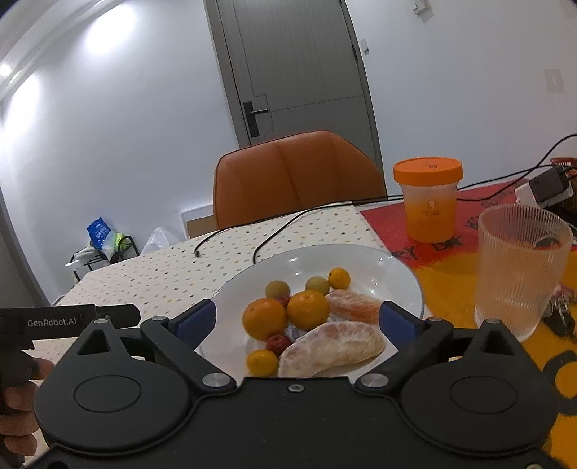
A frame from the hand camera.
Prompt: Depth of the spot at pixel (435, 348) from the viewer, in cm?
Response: 6.9 cm.

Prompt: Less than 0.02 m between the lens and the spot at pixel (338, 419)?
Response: No.

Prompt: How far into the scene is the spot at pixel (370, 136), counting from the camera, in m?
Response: 1.635 m.

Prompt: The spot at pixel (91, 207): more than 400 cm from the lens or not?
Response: No.

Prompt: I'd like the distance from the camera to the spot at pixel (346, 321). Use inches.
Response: 8.6 in.

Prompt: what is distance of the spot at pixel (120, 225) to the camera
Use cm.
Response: 174.4 cm.

